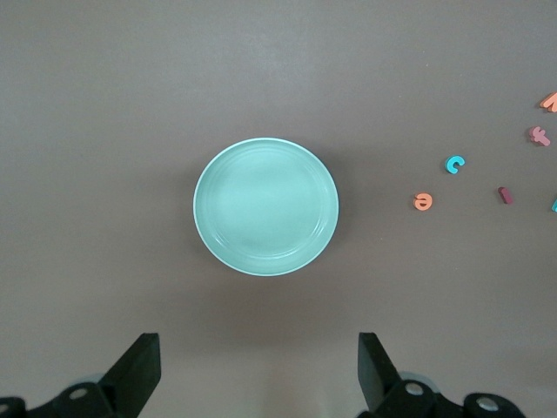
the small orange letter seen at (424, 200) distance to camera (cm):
48.5
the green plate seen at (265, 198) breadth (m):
0.196
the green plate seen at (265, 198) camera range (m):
0.477
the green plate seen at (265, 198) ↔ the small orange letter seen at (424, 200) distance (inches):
9.0
